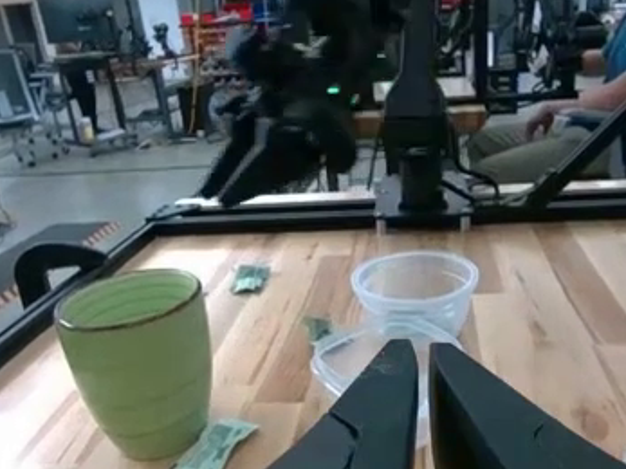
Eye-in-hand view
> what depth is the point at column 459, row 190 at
Roughly 30.6 in.
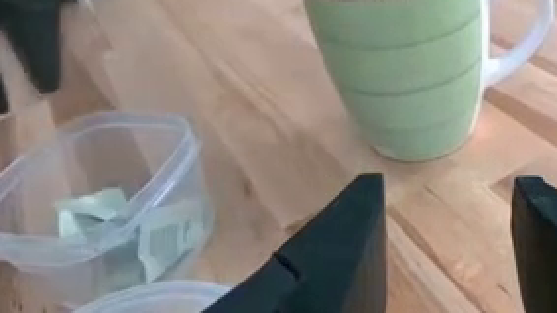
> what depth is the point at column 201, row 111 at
Roughly 16.9 in.
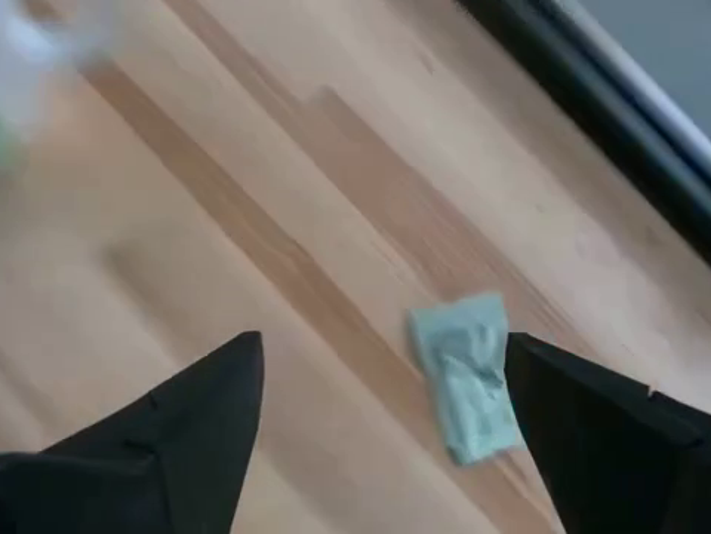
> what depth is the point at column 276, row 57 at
Roughly 7.7 in.
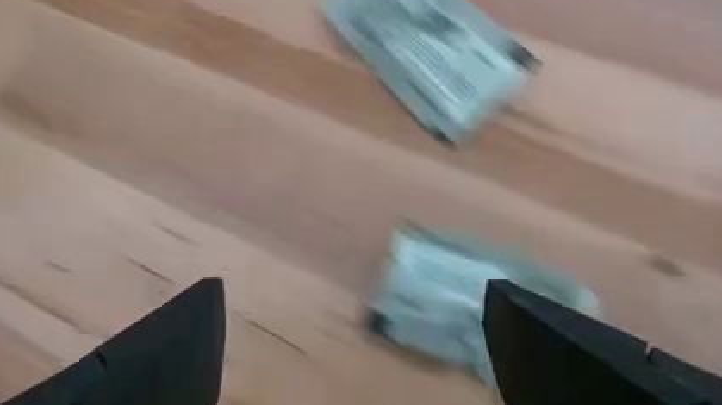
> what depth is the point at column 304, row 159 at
Roughly 6.4 in.
